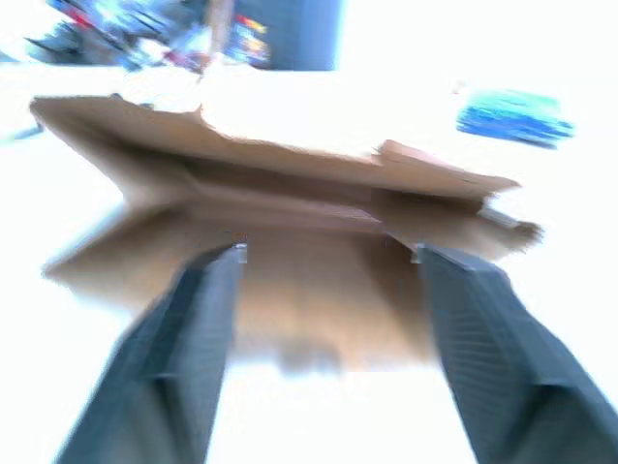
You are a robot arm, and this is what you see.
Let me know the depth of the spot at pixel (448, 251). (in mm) 89
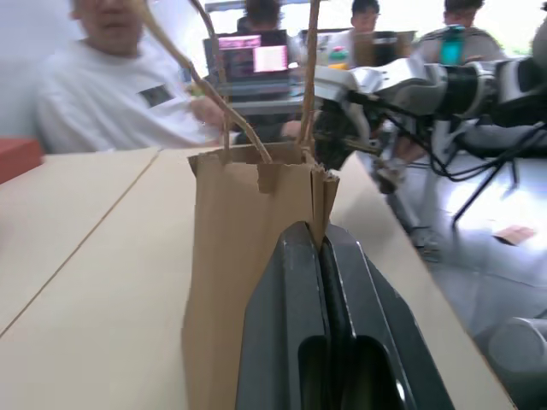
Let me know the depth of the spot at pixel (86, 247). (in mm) 420
